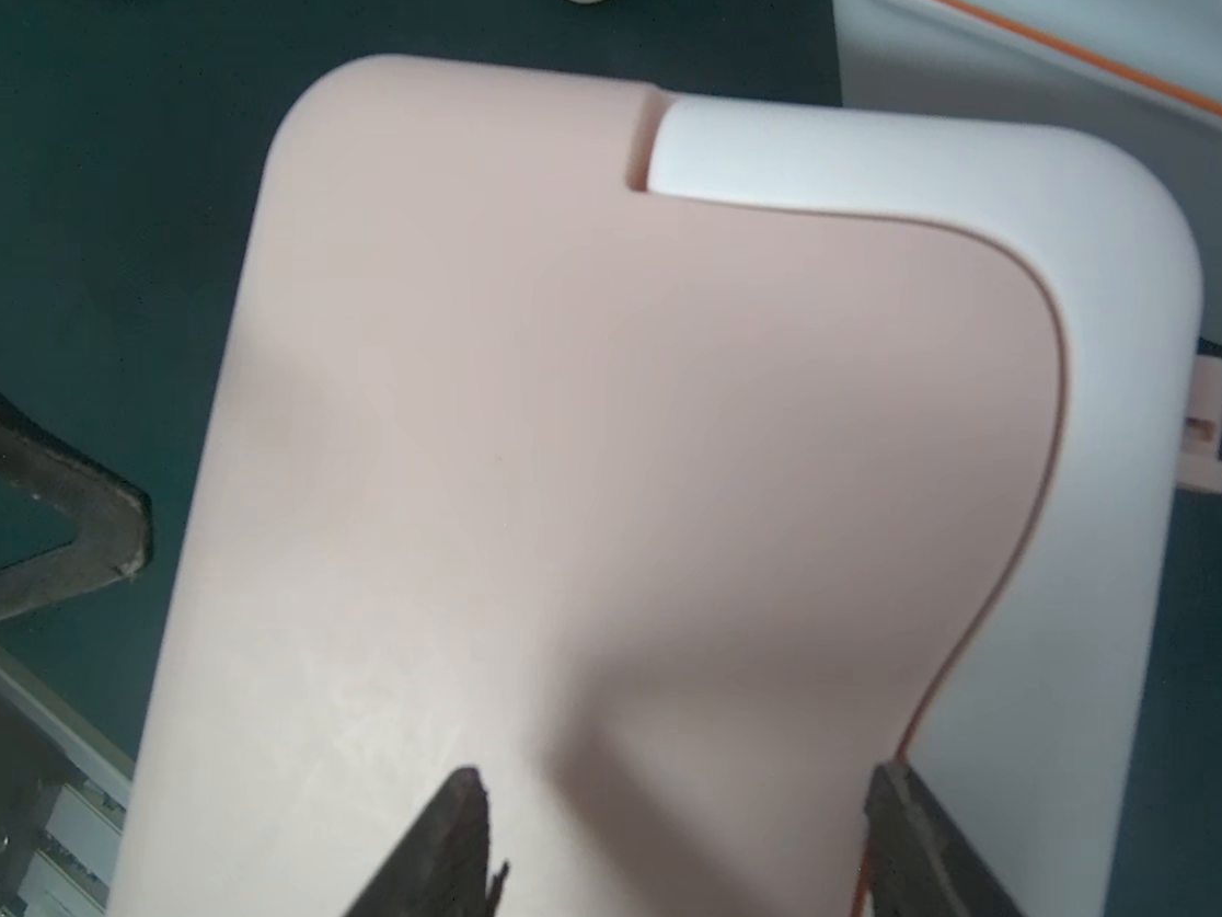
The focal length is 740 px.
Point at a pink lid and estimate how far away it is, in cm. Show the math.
Pixel: (558, 437)
Opposite edges: (186, 534), (925, 697)
Apparent span = √((925 − 186)² + (697 − 534)²) = 757 px
Real span ≈ 12.8 cm
Distance = focal length × real span / apparent span = 740 × 12.8 / 757 = 12.5 cm
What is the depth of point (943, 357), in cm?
10.4
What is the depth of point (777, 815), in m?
0.104
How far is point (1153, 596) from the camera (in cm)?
9.9
